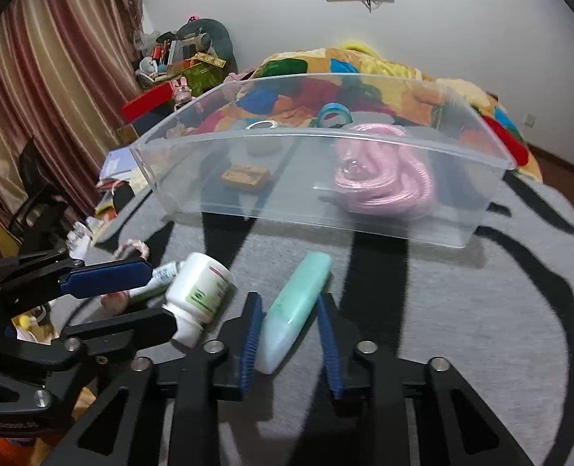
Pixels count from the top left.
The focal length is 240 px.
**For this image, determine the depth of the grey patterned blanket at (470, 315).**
about 0.103 m

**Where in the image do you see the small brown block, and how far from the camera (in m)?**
(246, 175), 0.151 m

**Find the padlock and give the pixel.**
no padlock in this image

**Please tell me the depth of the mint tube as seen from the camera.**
about 0.112 m

